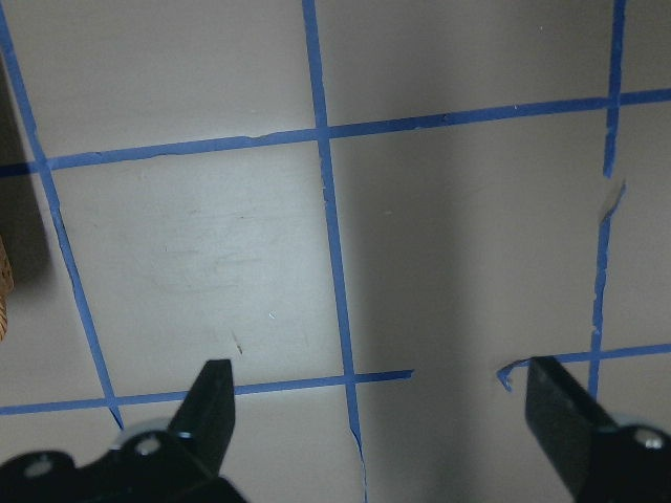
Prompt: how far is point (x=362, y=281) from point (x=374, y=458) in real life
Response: 19.9cm

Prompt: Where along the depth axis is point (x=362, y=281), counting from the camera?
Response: 44.6cm

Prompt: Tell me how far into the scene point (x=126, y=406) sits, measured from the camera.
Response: 48.5cm

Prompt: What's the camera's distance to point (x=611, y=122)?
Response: 40.2cm

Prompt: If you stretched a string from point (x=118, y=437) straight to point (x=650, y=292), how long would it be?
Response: 53.5cm

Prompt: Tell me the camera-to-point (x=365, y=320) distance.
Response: 45.8cm

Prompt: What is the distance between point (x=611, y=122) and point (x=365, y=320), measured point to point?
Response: 26.9cm

